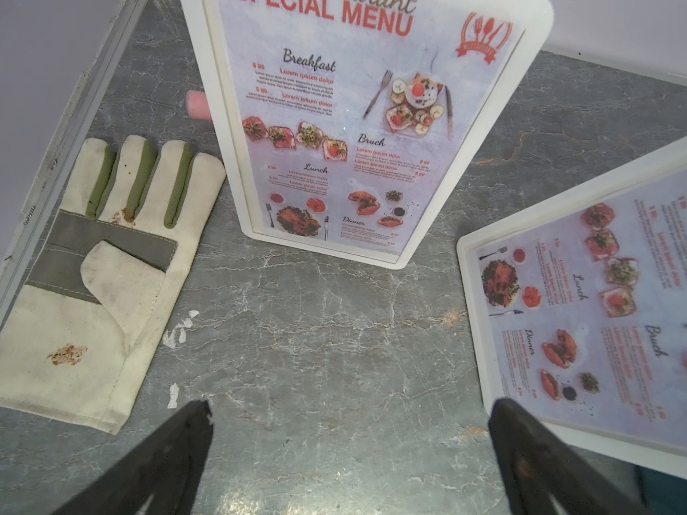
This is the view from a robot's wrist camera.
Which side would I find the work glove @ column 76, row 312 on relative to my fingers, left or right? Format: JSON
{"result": "left"}
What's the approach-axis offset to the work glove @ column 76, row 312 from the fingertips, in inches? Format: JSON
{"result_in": 6.0}
